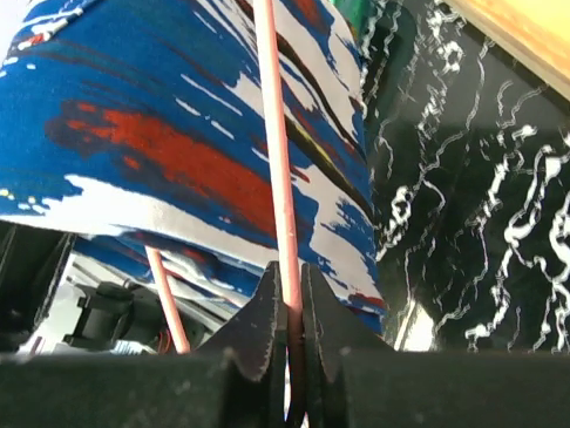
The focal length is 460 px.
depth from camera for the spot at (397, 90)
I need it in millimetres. 578
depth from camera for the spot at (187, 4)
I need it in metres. 0.195
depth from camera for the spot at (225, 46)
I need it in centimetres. 20.2
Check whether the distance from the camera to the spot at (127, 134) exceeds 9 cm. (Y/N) Y
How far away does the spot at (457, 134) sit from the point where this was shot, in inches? 20.0
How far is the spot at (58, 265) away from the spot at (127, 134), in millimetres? 78
